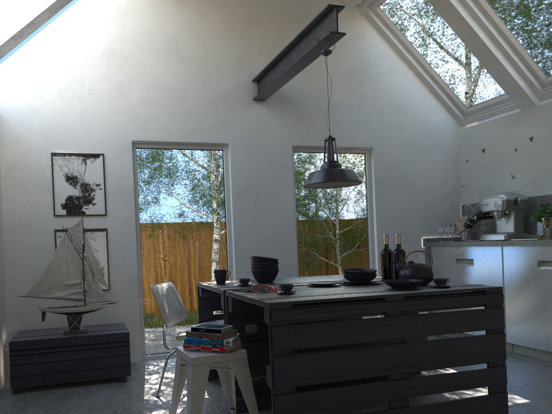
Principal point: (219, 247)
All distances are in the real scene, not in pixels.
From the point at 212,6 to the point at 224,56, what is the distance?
508 millimetres

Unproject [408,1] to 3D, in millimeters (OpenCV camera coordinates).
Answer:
(1985, -2526, 4844)

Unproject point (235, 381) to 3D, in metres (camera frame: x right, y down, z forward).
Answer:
(0.11, 0.90, 3.14)

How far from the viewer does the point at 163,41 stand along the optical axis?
4608 mm

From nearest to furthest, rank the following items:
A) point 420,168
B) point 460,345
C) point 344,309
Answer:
point 344,309 → point 460,345 → point 420,168

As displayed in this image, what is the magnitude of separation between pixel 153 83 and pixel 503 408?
386 cm

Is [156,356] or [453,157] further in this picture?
[453,157]

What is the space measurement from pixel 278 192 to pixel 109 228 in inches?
70.0

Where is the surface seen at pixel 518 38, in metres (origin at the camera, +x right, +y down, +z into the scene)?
(2.81, -1.94, 4.38)

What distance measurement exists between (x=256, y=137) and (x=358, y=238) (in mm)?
1607

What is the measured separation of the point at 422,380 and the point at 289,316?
2.96 feet

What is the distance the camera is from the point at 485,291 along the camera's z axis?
2.78 m

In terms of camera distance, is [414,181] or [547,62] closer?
[547,62]

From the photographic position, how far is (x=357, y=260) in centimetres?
527

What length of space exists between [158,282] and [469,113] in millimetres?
4059

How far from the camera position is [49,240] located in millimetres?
4307

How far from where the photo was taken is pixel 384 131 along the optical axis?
5.29m

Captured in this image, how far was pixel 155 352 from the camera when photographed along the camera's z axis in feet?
15.3

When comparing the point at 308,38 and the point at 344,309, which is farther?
the point at 308,38

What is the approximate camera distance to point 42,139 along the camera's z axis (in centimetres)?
430

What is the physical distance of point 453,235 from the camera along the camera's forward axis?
18.2 feet

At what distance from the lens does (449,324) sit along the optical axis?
2.70m

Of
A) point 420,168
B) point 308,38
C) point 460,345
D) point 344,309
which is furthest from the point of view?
point 420,168
